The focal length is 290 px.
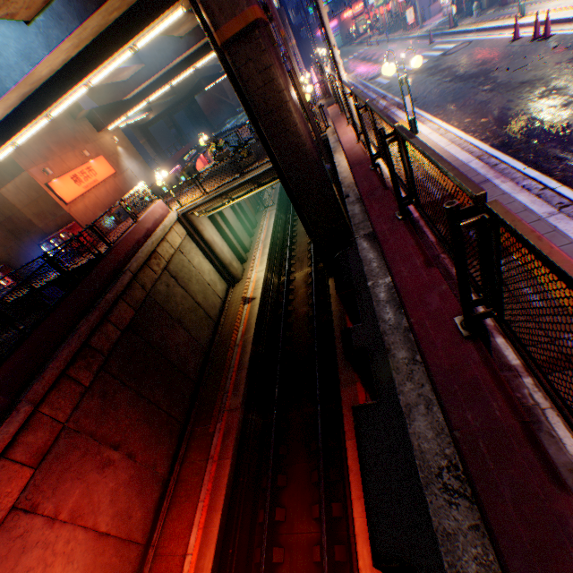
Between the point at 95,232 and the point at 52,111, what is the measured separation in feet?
16.9

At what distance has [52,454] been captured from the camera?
26.6ft

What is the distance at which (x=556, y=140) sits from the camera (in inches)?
235

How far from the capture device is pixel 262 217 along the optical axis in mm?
27625

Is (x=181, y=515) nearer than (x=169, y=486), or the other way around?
(x=181, y=515)

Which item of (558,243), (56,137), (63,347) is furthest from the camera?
(56,137)

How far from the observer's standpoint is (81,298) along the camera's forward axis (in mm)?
10516

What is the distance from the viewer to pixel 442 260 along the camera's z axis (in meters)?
4.72

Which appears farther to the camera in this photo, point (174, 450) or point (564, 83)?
point (174, 450)

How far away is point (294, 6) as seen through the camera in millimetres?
65500

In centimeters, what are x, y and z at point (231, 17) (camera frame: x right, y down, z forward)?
(-168, -822, 875)

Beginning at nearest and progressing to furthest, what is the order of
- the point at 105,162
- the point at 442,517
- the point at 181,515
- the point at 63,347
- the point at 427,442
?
the point at 442,517 → the point at 427,442 → the point at 63,347 → the point at 181,515 → the point at 105,162

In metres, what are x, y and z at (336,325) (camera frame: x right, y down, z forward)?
(2.28, 1.79, 13.16)

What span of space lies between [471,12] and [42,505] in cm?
3276

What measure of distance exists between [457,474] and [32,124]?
1729cm

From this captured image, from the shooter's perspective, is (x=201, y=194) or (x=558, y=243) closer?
(x=558, y=243)

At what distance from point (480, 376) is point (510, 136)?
7.38 meters

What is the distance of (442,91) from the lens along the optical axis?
37.9ft

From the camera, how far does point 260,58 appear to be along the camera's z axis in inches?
372

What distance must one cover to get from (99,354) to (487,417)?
11.6 meters

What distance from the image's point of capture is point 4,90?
9797 mm

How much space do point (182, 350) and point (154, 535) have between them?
687 cm

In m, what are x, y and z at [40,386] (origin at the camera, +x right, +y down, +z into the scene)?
(-7.05, 2.86, 8.22)
